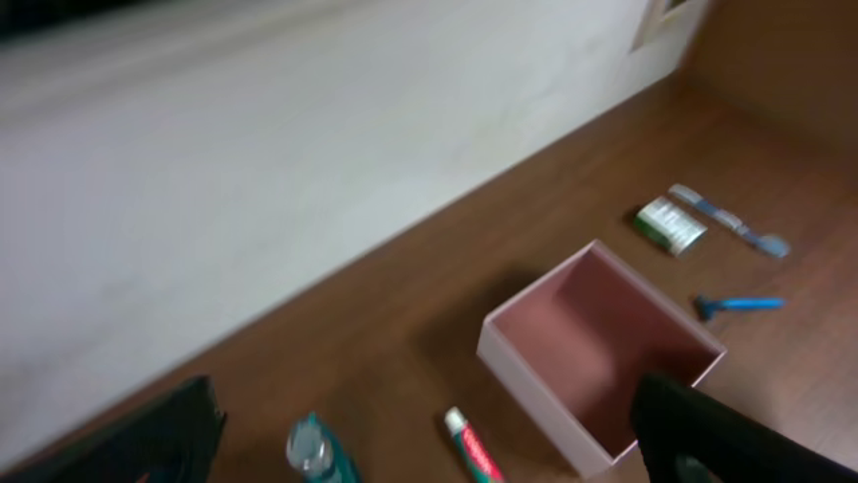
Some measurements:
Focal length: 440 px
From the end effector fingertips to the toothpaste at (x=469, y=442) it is 17.5 in.
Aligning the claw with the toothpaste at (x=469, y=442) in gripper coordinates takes 1.8 in to the right and 13.8 in down.
